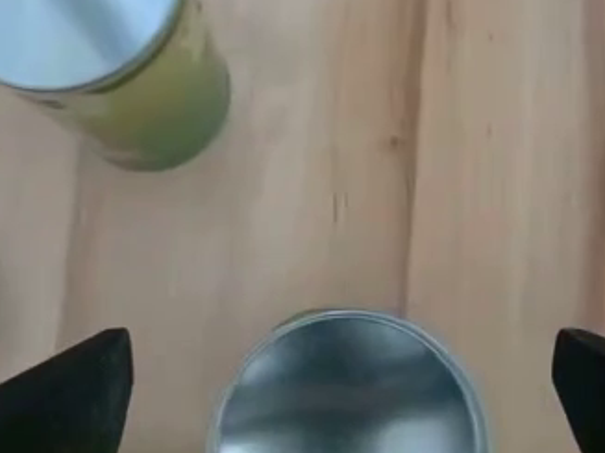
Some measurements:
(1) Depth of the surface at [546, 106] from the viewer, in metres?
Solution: 0.251 m
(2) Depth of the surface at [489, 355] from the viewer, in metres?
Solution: 0.238 m
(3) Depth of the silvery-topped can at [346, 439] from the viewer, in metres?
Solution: 0.142 m
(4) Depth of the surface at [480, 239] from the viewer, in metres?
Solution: 0.244 m
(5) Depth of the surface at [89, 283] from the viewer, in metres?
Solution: 0.243 m
